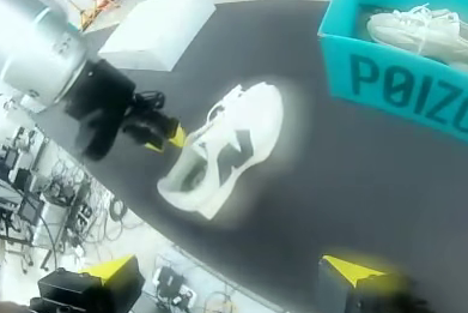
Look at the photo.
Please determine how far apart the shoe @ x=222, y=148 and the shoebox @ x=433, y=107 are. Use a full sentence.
The 3D distance between the shoe and the shoebox comes to 36.7 centimetres.
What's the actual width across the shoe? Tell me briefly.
The shoe is approximately 11.2 centimetres in width.
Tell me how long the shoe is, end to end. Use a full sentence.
The estimate for the length of the shoe is 29.0 centimetres.
